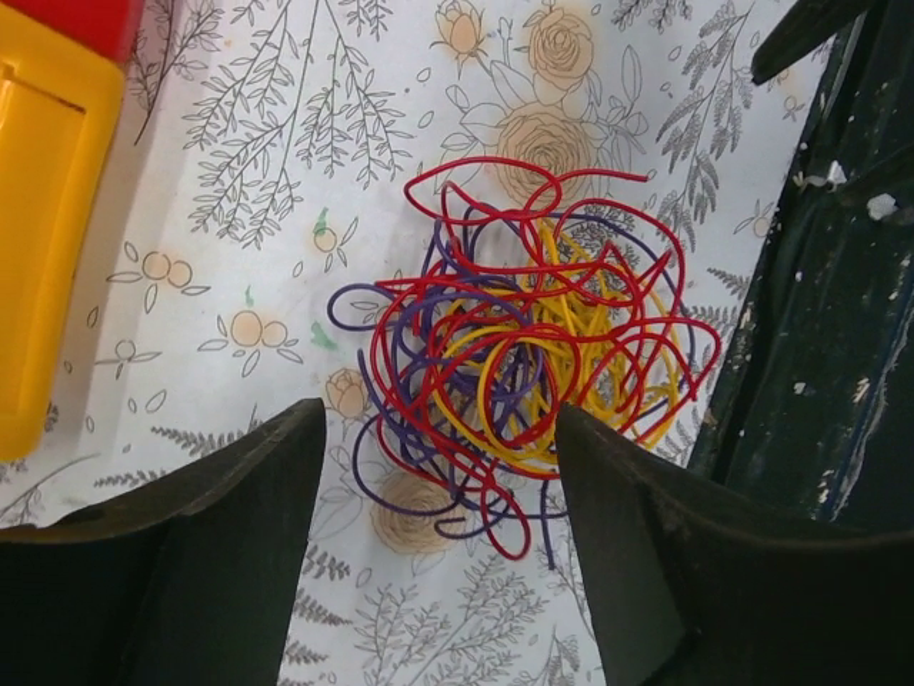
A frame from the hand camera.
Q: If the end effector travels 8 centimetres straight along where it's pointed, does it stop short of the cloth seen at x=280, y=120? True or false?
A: true
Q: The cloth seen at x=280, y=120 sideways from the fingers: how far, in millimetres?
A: left by 57 millimetres
